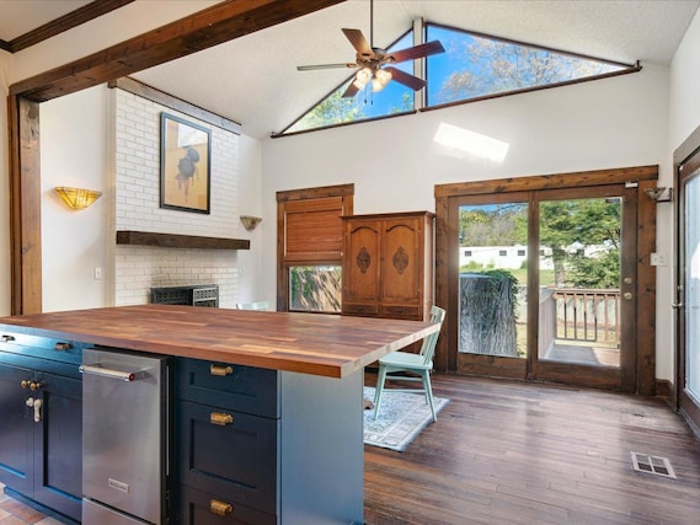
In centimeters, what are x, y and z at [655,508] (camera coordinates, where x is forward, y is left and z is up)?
(219, -155, -125)

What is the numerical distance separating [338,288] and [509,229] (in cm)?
224

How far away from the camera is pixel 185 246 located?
4721 mm

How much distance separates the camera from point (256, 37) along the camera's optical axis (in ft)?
14.3

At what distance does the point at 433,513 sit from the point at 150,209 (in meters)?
3.95

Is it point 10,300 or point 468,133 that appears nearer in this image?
point 10,300

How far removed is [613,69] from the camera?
418 cm

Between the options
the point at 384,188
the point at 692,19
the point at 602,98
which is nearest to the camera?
the point at 692,19

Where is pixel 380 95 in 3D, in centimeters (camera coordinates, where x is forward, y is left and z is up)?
(533, -38, 209)

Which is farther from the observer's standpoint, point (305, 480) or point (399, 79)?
point (399, 79)

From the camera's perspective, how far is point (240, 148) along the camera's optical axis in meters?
5.86

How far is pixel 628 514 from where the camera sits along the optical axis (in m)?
2.13

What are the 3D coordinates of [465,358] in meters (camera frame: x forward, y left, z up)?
(4.83, -1.30, -1.08)

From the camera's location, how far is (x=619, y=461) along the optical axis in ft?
8.87

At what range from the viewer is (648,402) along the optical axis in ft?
12.7

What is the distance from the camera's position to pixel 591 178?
426cm

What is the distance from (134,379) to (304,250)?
4273 mm

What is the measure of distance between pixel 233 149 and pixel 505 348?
4199 millimetres

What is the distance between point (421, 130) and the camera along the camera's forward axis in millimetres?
5057

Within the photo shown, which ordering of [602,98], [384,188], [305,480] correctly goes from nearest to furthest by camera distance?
[305,480] → [602,98] → [384,188]

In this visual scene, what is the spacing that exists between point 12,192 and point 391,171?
3760 millimetres

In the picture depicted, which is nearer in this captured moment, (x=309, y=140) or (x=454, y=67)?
(x=454, y=67)

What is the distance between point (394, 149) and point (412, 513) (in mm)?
4064
